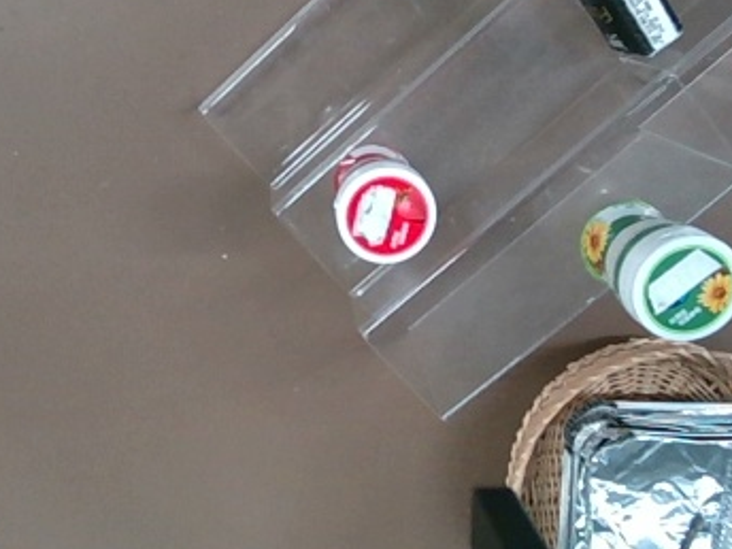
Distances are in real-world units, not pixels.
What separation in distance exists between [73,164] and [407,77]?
25.1 centimetres

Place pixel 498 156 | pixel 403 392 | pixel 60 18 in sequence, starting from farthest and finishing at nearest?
pixel 403 392 → pixel 498 156 → pixel 60 18

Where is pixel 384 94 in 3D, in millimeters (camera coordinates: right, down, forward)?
(13, -128, 595)

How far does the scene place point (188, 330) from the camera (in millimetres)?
646

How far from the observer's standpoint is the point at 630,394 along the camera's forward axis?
0.67 meters

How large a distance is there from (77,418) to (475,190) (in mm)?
358

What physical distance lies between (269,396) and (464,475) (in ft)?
0.57

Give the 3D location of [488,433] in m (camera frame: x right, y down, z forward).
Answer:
(0.096, 0.126, 0.700)

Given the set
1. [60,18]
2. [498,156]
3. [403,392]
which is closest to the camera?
[60,18]

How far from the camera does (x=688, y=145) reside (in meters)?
0.56

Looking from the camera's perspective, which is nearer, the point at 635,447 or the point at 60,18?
the point at 60,18

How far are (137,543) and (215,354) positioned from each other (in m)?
0.18

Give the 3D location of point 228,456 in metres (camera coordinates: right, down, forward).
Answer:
(-0.111, 0.146, 0.685)

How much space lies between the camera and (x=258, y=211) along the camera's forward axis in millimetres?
621

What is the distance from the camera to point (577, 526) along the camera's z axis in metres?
0.64

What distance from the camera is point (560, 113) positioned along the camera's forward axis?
61.6cm

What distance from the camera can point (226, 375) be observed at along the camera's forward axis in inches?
26.03

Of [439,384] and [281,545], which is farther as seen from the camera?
[281,545]

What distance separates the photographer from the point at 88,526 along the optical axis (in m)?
0.70

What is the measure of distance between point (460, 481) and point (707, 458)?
184 mm

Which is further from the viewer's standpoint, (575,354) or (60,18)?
(575,354)

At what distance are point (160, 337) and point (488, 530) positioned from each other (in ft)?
1.78

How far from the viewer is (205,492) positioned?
69.5 centimetres
